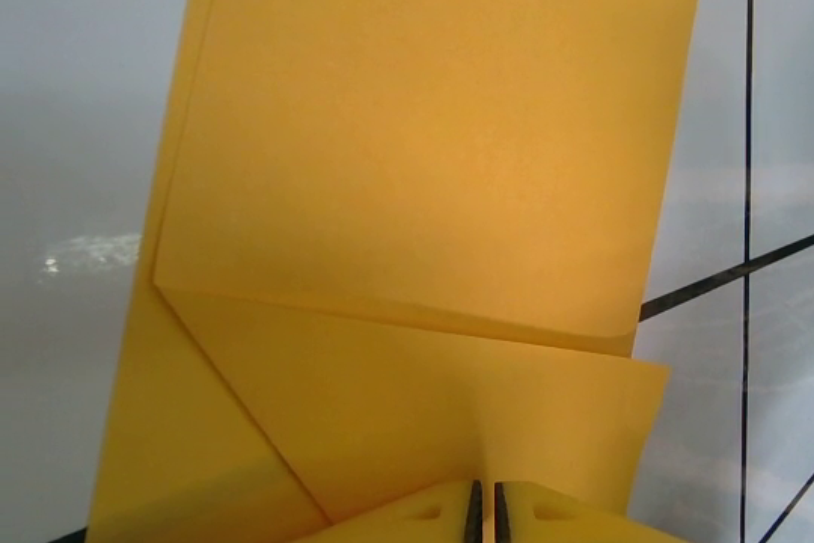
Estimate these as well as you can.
**How much does the wrist need to advance for the fingertips to be even with the paper at (437, 151)? [mm] No need to be exact.**
approximately 19 millimeters

**how far is the paper at (437, 151) off the gripper centerline, left or right? [mm] No need to be exact.**
left 8 millimeters

**From the hand camera, give the paper at (437, 151)'s vertical offset from the gripper centerline. [mm] No need to be exact.**
up 51 millimeters

